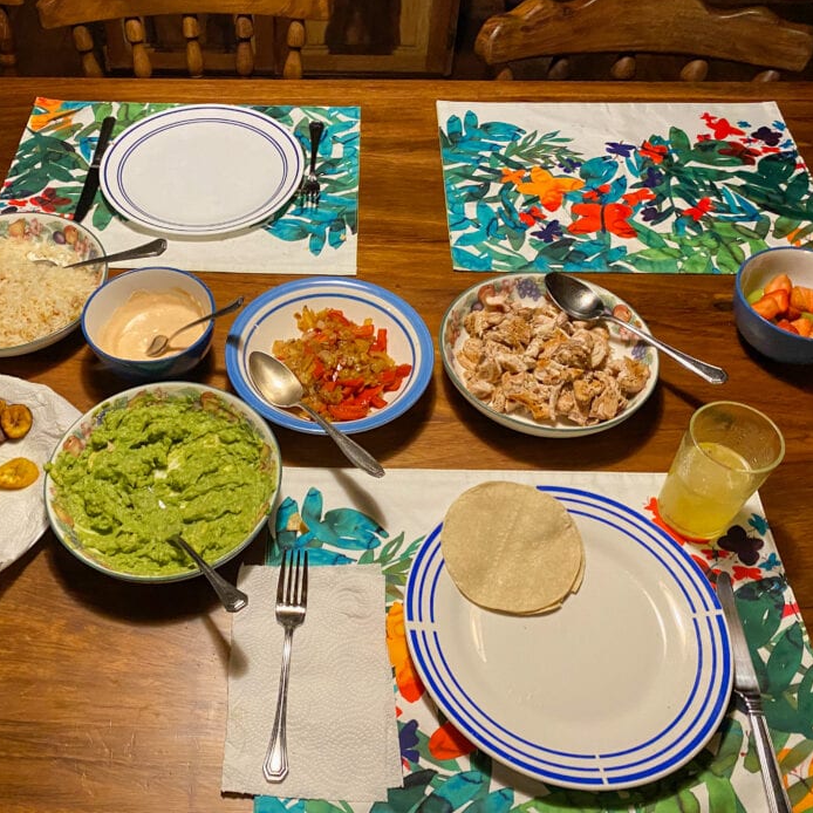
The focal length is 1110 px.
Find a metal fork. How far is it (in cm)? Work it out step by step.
Pixel: (289, 622)
Edge pixels: (275, 780), (296, 551)
Apparent span = sqrt((296 - 275)^2 + (780 - 551)^2) = 230 px
Physical span: about 19.7 cm
Depth = focal length * physical span / apparent span = 1110 * 19.7 / 230 = 95.1 cm
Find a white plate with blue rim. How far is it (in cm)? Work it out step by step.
Pixel: (582, 658)
Edge pixels: (411, 654), (731, 663)
Apparent span = sqrt((731 - 411)^2 + (663 - 654)^2) = 320 px
Physical span: about 26.1 cm
Depth = focal length * physical span / apparent span = 1110 * 26.1 / 320 = 90.5 cm
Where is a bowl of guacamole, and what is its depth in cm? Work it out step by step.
Pixel: (161, 480)
Edge pixels: (48, 512), (279, 450)
Apparent span = sqrt((279 - 48)^2 + (512 - 450)^2) = 239 px
Physical span: about 21.4 cm
Depth = focal length * physical span / apparent span = 1110 * 21.4 / 239 = 99.4 cm
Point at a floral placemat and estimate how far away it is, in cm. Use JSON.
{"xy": [623, 186], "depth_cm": 131.3}
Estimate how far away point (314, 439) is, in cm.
107.1
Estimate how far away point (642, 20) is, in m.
1.46
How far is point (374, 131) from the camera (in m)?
1.39
